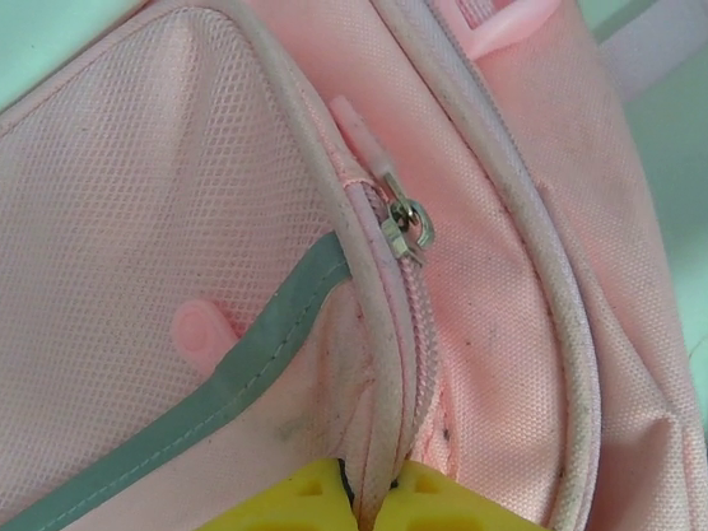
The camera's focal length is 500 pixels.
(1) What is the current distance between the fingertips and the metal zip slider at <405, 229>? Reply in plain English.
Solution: My estimate: 4.9 cm.
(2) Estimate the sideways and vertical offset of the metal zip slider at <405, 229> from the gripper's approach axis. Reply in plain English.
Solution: It's 0.7 cm right and 4.5 cm up.
